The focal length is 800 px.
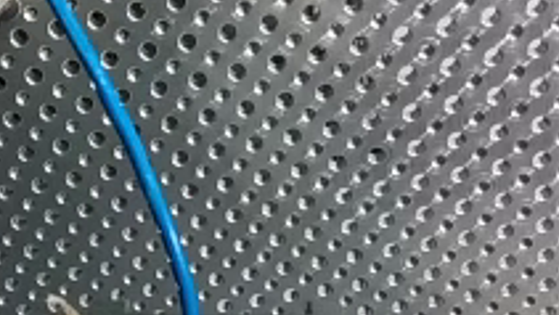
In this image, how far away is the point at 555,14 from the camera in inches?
15.31

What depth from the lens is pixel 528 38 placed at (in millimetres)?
394

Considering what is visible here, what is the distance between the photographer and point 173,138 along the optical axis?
413mm

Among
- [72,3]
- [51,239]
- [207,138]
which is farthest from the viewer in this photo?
[51,239]

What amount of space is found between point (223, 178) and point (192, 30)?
8.4 cm

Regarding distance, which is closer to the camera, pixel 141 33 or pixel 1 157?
pixel 141 33

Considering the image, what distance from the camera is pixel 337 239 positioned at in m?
0.44

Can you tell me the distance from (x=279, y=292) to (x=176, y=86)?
0.14 m

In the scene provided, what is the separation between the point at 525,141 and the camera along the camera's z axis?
0.42 m

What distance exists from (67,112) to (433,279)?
0.729 feet

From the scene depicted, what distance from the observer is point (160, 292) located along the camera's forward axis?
1.506ft

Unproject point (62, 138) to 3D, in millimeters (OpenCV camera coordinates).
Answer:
(-114, -10, 413)

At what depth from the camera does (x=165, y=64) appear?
39.5cm

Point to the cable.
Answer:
[107,101]

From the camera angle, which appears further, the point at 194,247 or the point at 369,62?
the point at 194,247

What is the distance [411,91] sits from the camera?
0.41m

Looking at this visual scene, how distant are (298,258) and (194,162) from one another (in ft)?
0.27

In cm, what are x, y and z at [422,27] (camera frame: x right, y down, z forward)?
(6.6, -6.0, 39.0)
